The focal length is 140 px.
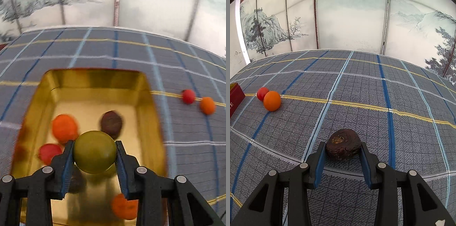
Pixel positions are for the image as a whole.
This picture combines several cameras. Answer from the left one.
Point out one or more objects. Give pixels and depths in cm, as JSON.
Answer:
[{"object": "gold tin", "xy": [46, 100], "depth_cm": 22.3}]

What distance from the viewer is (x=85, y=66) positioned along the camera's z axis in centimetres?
30.2

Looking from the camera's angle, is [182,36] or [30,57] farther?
[182,36]

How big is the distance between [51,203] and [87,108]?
0.16 metres

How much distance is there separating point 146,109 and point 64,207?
0.19 meters

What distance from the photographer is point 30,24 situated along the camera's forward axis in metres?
0.89

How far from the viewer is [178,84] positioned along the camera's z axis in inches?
11.67

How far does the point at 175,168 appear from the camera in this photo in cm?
18.4

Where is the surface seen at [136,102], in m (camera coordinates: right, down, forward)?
(0.043, -0.019, 0.251)

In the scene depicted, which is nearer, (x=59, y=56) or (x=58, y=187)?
(x=58, y=187)

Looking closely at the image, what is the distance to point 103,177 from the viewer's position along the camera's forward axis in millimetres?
170

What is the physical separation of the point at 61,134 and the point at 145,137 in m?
0.12

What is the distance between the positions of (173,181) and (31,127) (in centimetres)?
18.6

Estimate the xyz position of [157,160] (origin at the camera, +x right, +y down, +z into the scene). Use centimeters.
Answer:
(5.8, 6.0, 16.0)

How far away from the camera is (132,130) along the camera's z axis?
0.22 meters

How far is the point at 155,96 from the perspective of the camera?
265mm

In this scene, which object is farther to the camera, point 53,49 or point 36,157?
point 53,49

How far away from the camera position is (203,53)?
1.460 ft
